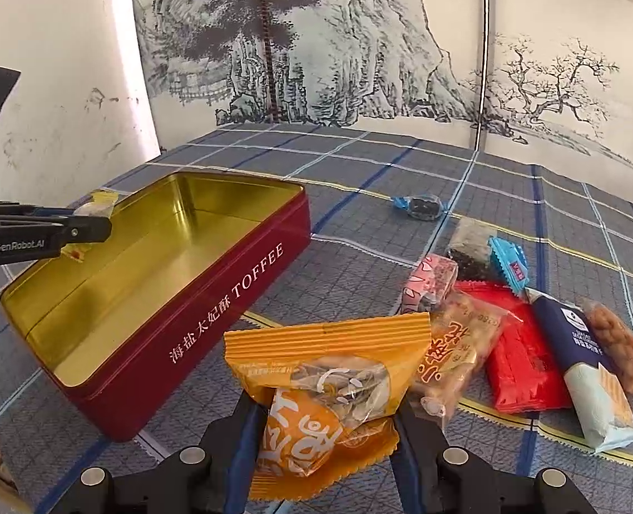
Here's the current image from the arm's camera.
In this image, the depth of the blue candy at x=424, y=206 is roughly 32.6 cm.
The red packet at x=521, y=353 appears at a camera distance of 17.2 cm.
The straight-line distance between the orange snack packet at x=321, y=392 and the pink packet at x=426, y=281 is 13.5 cm.
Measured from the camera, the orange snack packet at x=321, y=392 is 9.0 cm away.
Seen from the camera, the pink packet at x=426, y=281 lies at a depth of 20.4 cm.
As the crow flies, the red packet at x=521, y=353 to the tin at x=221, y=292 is 18.7 cm.
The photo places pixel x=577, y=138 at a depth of 51.4 cm.
